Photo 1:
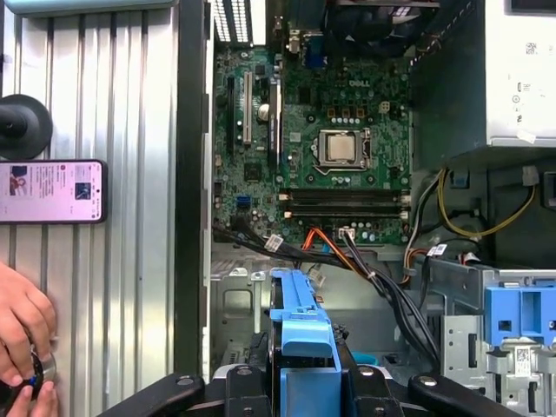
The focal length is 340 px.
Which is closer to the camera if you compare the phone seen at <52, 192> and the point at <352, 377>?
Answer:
the point at <352, 377>
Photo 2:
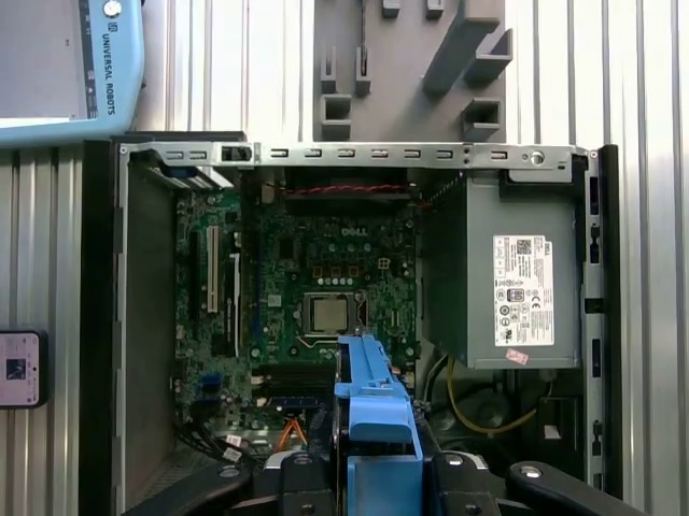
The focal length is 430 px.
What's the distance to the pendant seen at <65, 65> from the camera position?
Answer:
16.4 inches
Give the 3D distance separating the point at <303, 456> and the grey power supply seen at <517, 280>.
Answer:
9.2 inches
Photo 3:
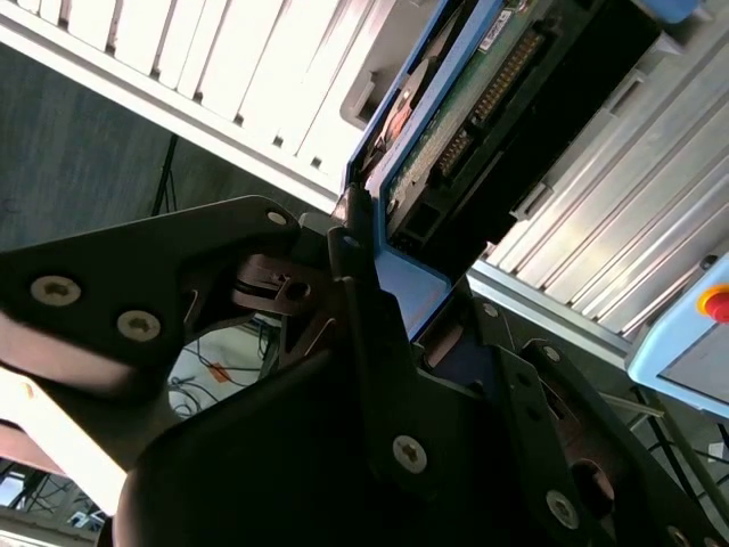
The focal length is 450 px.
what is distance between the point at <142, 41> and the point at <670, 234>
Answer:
20.7 inches
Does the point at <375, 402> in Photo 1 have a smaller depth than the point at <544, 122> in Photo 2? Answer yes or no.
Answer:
yes
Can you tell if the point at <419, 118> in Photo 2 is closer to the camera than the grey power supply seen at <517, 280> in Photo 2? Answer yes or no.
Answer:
no
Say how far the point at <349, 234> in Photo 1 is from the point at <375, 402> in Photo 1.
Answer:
12.3 inches
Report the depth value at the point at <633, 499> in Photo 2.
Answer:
17.9 inches
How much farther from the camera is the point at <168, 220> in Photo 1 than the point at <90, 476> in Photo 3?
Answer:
14.5 inches
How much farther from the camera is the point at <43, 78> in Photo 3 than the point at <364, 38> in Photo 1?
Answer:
33.7 inches
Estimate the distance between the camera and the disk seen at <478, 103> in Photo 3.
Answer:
4.3 inches
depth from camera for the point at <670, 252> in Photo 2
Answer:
18.2 inches
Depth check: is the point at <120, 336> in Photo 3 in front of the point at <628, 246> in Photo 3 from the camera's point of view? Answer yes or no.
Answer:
yes
